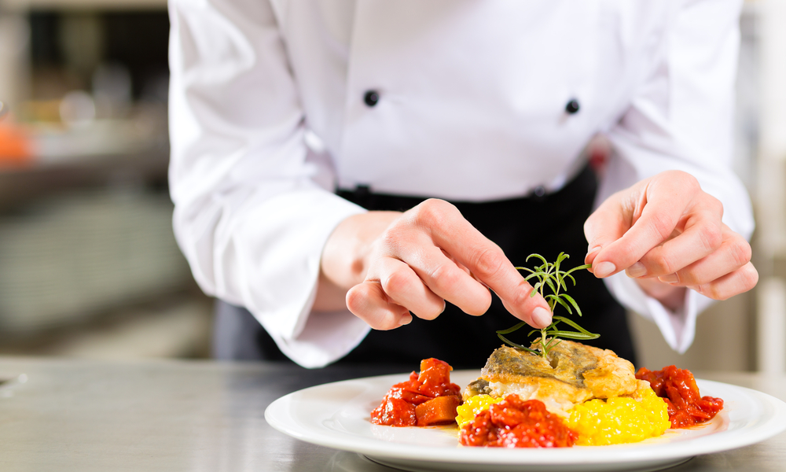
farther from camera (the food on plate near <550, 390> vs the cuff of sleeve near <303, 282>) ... the cuff of sleeve
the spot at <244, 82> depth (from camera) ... 79 cm
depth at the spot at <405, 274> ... 56 cm
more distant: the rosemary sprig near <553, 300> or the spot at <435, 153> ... the spot at <435, 153>
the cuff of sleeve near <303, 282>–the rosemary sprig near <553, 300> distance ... 18 cm
